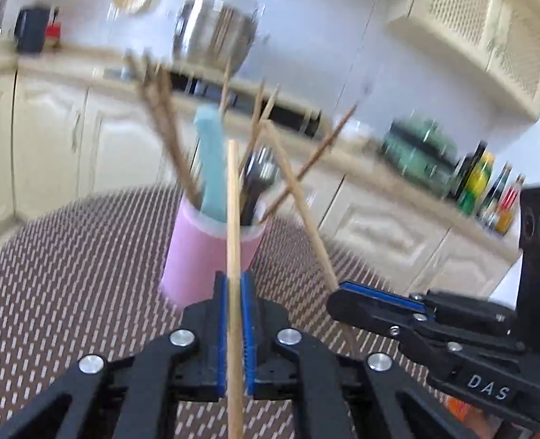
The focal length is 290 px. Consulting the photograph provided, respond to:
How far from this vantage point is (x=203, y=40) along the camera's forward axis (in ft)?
2.545

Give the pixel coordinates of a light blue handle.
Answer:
[212, 164]

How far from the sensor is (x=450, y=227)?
2.727 feet

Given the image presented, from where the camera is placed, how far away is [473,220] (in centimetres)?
89.8

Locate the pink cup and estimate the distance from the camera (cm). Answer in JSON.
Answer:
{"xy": [202, 256], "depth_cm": 25.5}

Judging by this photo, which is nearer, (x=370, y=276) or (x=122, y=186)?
(x=370, y=276)

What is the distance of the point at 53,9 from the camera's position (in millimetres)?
962

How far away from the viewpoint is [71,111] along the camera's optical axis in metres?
0.770

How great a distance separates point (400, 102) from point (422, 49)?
28.4 centimetres

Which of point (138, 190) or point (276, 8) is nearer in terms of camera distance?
point (138, 190)

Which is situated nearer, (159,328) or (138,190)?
(159,328)

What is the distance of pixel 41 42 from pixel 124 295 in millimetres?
1351

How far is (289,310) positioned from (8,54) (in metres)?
1.421

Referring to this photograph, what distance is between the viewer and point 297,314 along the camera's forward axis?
348mm

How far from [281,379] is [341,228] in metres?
0.818

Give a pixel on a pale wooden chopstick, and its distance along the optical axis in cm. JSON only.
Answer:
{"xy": [234, 249], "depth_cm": 14.0}

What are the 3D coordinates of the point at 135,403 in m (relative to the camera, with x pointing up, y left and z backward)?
(-0.045, 0.030, -0.055)

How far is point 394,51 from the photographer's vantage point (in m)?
1.058

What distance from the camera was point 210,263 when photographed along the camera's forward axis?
25.7cm

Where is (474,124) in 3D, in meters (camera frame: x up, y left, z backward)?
(0.453, -1.052, -1.152)
